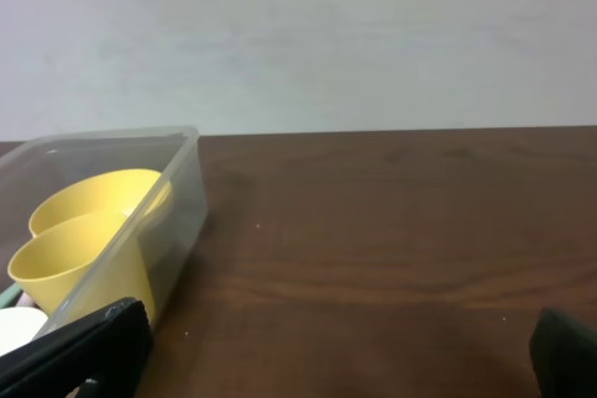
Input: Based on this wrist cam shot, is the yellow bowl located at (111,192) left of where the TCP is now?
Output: yep
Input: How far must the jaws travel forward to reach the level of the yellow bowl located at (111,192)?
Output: about 11.0in
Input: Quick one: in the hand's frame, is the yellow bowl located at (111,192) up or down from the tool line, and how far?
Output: down by 3.7in
